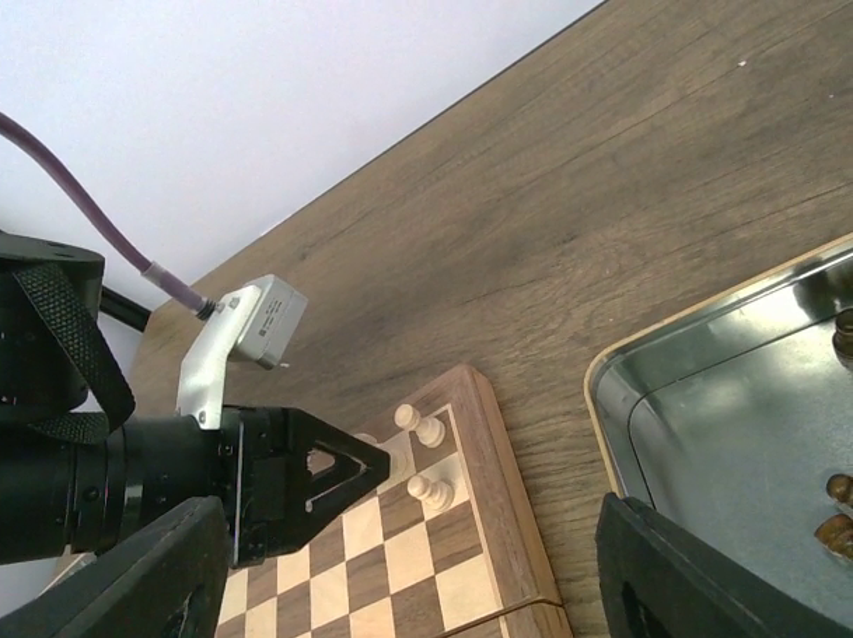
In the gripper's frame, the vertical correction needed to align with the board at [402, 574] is 17 cm down.
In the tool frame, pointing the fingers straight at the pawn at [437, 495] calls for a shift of 2 cm right and 13 cm down.
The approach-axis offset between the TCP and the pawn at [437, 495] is 16 cm.
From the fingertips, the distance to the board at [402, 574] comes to 22 cm.
